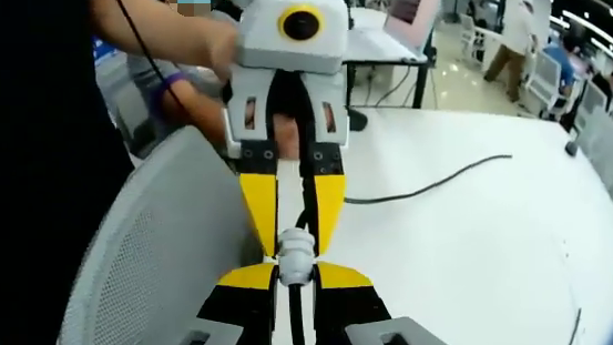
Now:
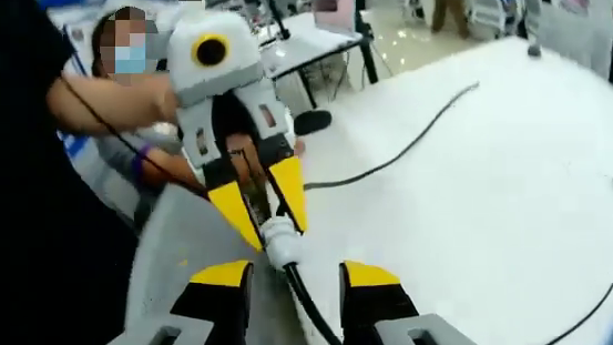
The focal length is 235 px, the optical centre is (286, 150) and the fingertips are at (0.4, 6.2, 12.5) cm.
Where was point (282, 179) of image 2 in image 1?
[322, 193]
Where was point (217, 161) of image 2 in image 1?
[262, 143]
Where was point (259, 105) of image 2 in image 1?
[324, 102]
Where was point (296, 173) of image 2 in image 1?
[338, 193]
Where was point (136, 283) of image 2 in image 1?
[116, 214]
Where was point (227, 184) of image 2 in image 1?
[265, 175]
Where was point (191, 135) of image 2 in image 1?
[240, 100]
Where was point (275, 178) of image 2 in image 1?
[316, 189]
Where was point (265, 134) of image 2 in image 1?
[321, 137]
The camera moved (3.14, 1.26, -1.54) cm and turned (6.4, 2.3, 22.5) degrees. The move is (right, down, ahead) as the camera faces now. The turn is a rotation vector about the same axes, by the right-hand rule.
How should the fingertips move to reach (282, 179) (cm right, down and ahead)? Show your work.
Match in image 1: (322, 193)
Lens distortion: small
With the camera's turn undone = (322, 193) rotated by (-6.4, -2.3, -22.5) degrees = (332, 204)
Parallax in x = 332 − 282 = 50 px
Pixels from centre = 332 − 286 = 46 px
Depth = (focal length × move right − pixels from centre × move ahead) / parallax = (235 × 3.14 − 46 × (-1.54)) / 50 = (737.9 − (-70.84)) / 50 = 808.74 / 50 = 16.2 cm
Right of the camera = (x − centre x) × depth / focal length = (282 − 286) × 16.2 / 235 = -0.3 cm
Down from the camera = (y − centre y) × depth / focal length = (179 − 150) × 16.2 / 235 = 2.0 cm
From the fingertips = (right, down, depth) − fingertips = (-0.3, 2.0, 16.2) − (0.4, 6.2, 12.5) = (-0.7, -4.2, 3.7) cm
If I closed now, would that point be between the fingertips? no
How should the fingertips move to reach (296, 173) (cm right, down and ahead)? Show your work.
Match in image 1: (338, 193)
Lens distortion: small
With the camera's turn undone = (338, 193) rotated by (-6.4, -2.3, -22.5) degrees = (347, 198)
Parallax in x = 347 − 296 = 51 px
Pixels from centre = 347 − 286 = 61 px
Depth = (focal length × move right − pixels from centre × move ahead) / parallax = (235 × 3.14 − 61 × (-1.54)) / 51 = (737.9 − (-93.94)) / 51 = 831.84 / 51 = 16.3 cm
Right of the camera = (x − centre x) × depth / focal length = (296 − 286) × 16.3 / 235 = 0.7 cm
Down from the camera = (y − centre y) × depth / focal length = (173 − 150) × 16.3 / 235 = 1.6 cm
From the fingertips = (right, down, depth) − fingertips = (0.7, 1.6, 16.3) − (0.4, 6.2, 12.5) = (0.3, -4.6, 3.8) cm
If I closed now, would that point be between the fingertips? no
